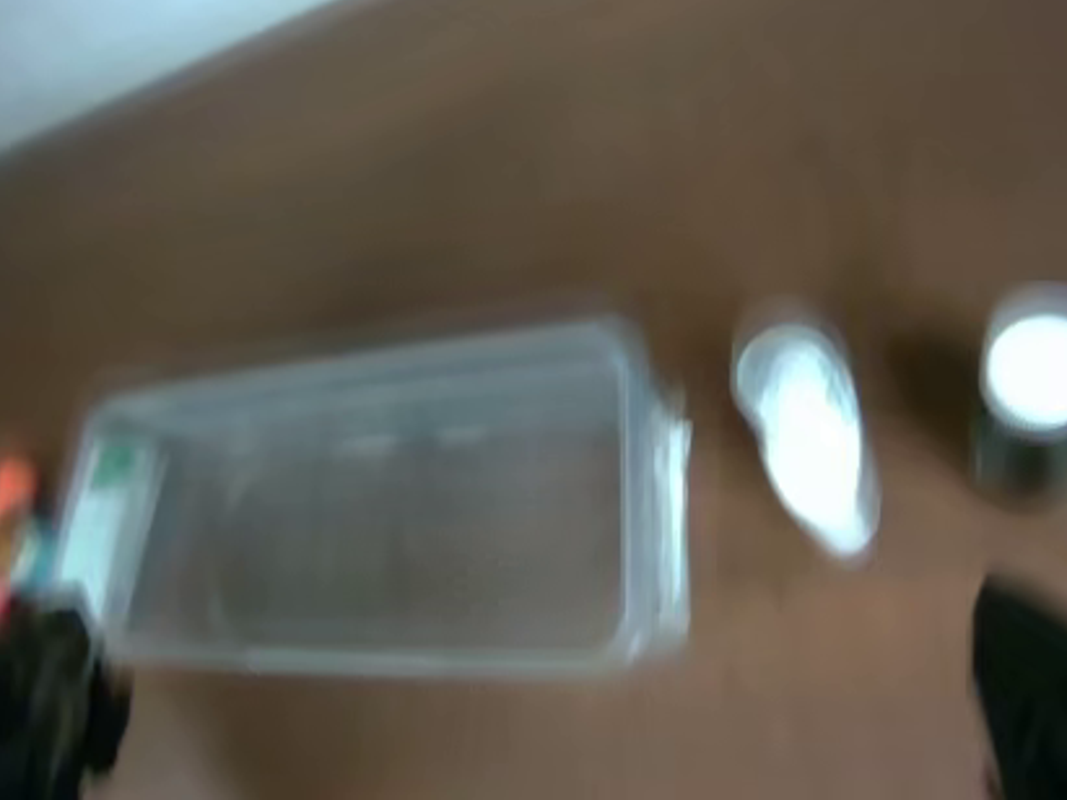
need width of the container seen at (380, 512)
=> 168 millimetres
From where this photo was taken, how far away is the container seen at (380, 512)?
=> 467 millimetres
